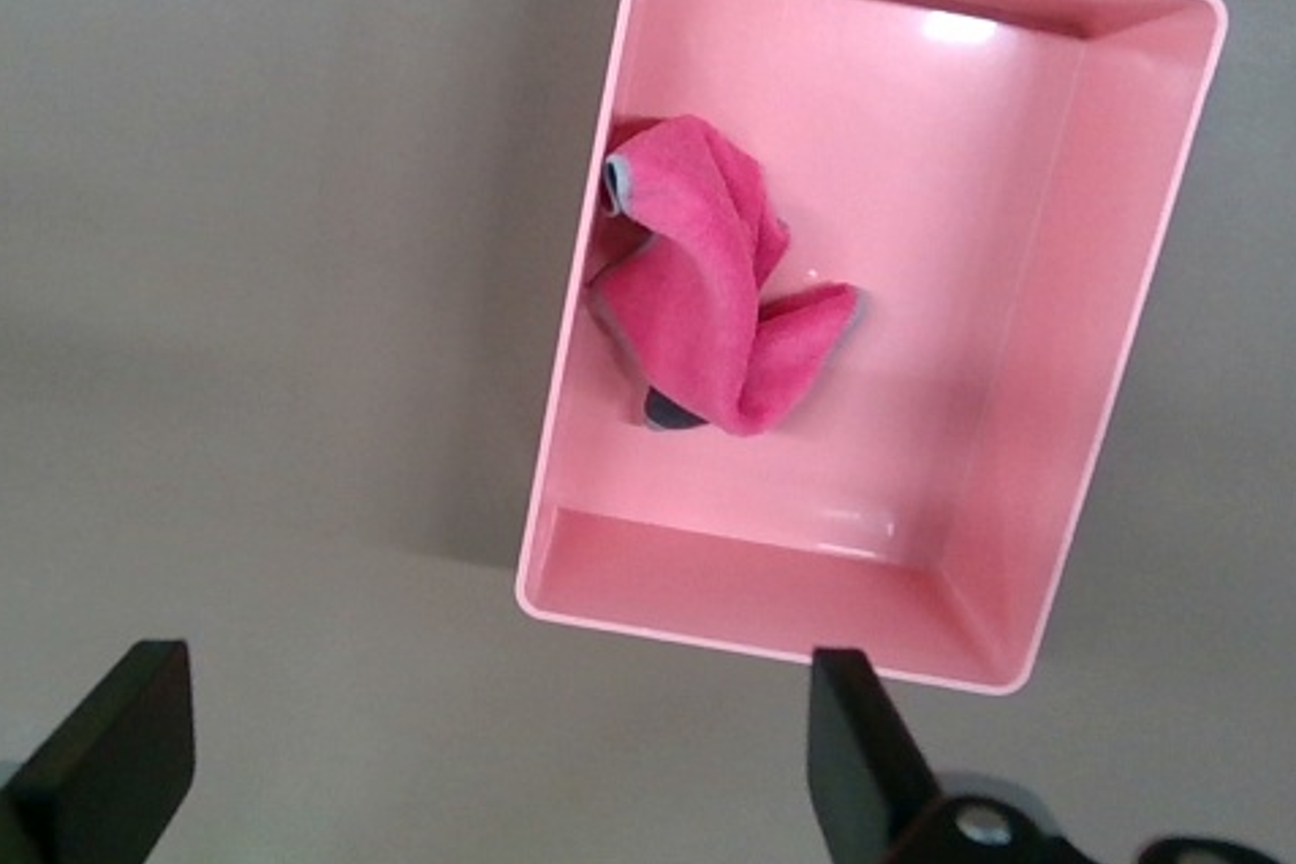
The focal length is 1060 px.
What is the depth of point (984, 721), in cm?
59.6
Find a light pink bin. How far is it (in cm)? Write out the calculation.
Pixel: (968, 118)
Opposite edges: (579, 247), (1126, 352)
Size in pixels = √((1126 − 579)² + (352 − 247)²) = 557 px
Physical size ≈ 25.6 cm
Depth = focal length × physical size / size in pixels = 1060 × 25.6 / 557 = 48.7 cm
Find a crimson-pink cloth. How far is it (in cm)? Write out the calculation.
Pixel: (740, 362)
Opposite edges: (626, 342), (779, 220)
Size in pixels = √((779 − 626)² + (342 − 220)²) = 196 px
Physical size ≈ 9.8 cm
Depth = focal length × physical size / size in pixels = 1060 × 9.8 / 196 = 53.0 cm
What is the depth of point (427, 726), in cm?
60.5
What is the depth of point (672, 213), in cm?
45.8
